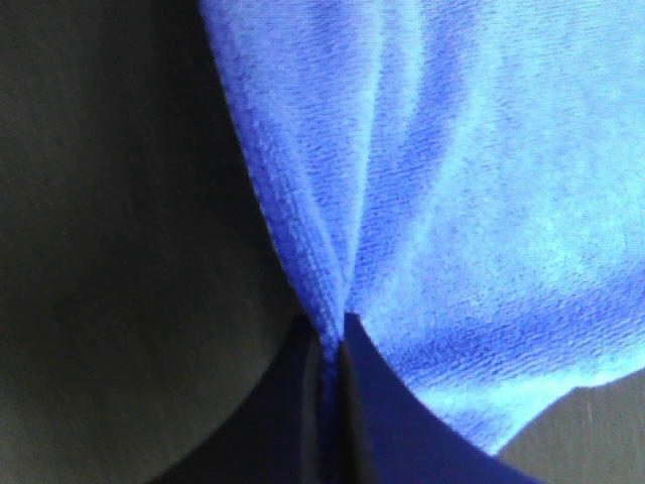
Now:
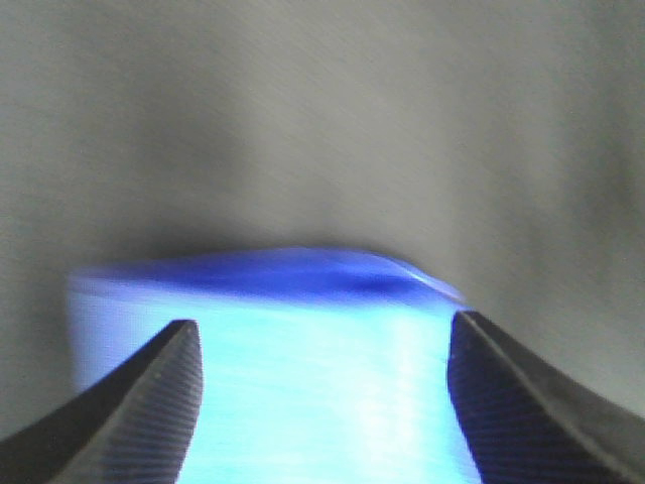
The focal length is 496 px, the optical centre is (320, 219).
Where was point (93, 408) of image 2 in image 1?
on the gripper
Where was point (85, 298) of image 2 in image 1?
out of view
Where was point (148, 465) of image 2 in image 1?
on the gripper
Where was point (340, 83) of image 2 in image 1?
out of view
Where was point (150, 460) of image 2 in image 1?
on the gripper
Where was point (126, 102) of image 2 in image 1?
out of view
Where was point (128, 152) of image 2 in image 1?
out of view
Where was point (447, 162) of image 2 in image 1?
out of view
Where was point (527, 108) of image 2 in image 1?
out of view
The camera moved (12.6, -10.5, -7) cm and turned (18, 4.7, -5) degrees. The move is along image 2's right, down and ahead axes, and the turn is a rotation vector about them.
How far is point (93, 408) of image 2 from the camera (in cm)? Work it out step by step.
Match in image 1: it moves with the camera, so can't triangulate
Depth ≈ 7.9 cm
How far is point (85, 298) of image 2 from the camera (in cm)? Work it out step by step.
Match in image 1: out of view, so can't triangulate
Depth ≈ 22.5 cm
